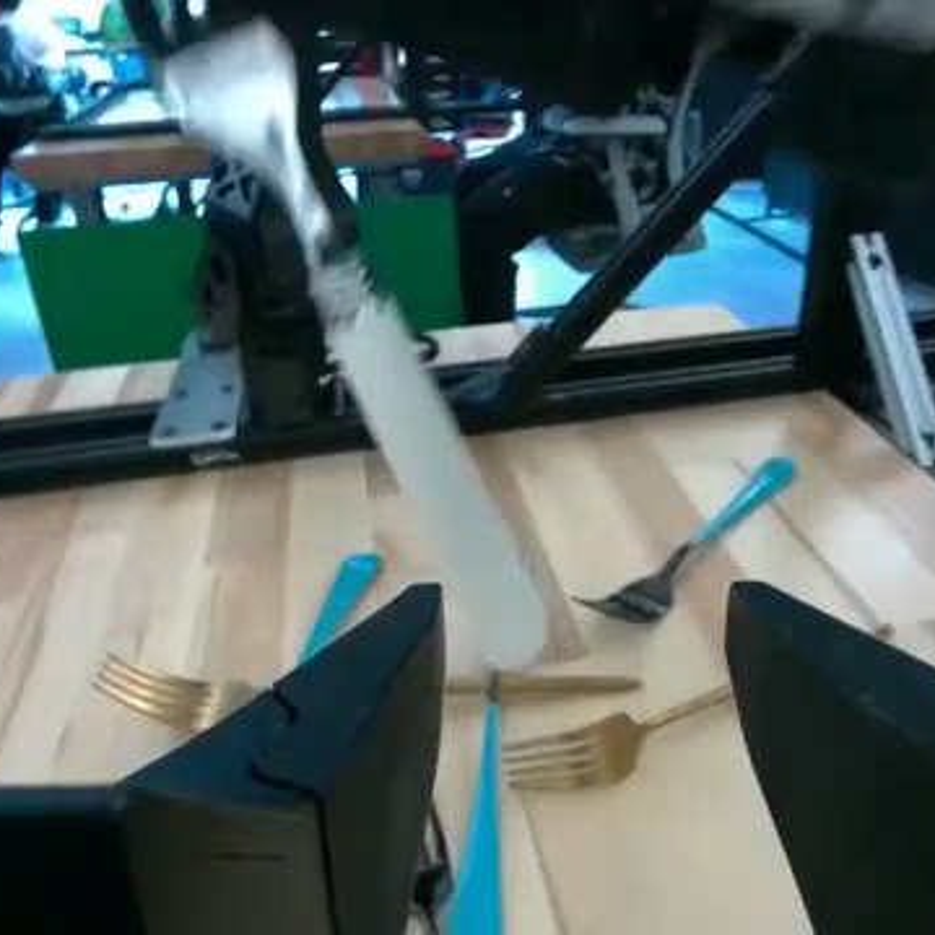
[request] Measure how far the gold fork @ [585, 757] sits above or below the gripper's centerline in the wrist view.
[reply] 15cm down
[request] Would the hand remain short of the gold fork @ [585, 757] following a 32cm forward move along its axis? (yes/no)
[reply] no
